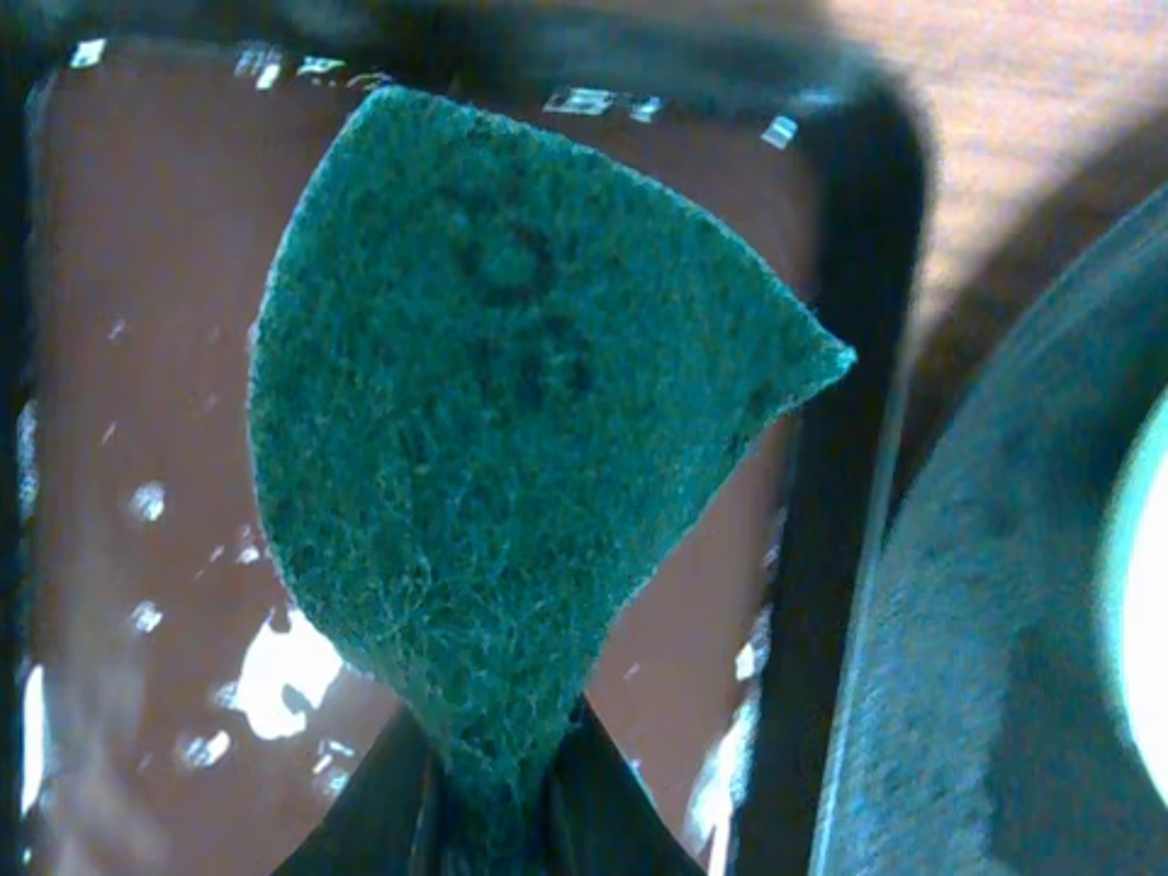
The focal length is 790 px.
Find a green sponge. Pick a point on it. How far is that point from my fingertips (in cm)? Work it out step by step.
Where the fingertips would meet: pixel (485, 718), depth ≈ 9.5 cm
Green sponge: pixel (538, 344), depth ≈ 8.0 cm
Forward = object depth - fingertip depth = 8.0 - 9.5 = -1.5 cm
Right of the fingertips ≈ 0.6 cm
Down from the fingertips ≈ -4.3 cm
Total distance = sqrt(forward^2 + right^2 + down^2) = sqrt((-1.5)^2 + 0.6^2 + (-4.3)^2) = 4.6 cm
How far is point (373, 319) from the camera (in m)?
0.082
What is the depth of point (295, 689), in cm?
19.1
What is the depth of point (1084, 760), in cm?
21.3
